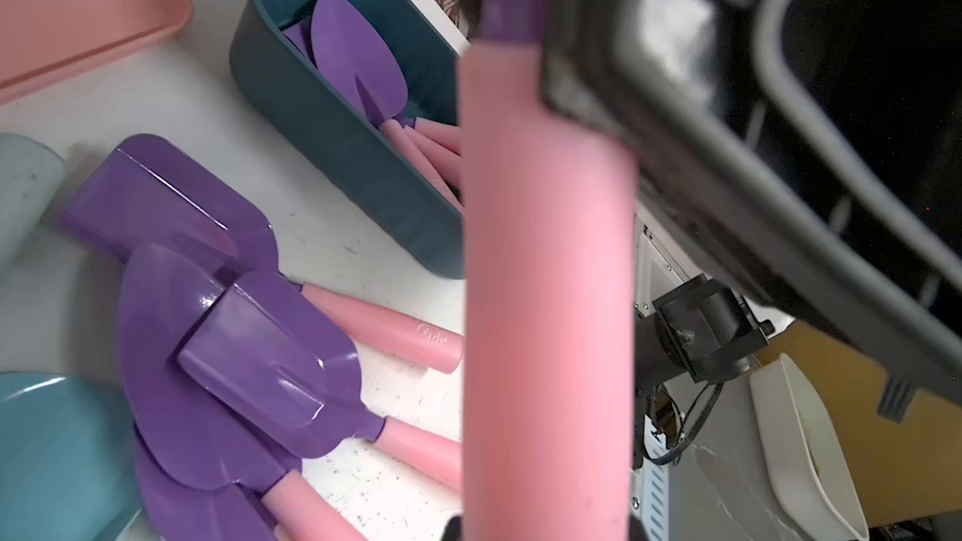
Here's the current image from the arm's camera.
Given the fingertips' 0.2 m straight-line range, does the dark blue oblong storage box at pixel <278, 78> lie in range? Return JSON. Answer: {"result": false}
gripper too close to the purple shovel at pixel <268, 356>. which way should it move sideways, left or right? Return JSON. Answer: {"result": "right"}
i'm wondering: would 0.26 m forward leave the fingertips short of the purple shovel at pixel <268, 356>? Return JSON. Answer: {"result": false}
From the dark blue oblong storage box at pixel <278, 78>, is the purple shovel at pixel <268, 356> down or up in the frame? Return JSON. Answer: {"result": "down"}
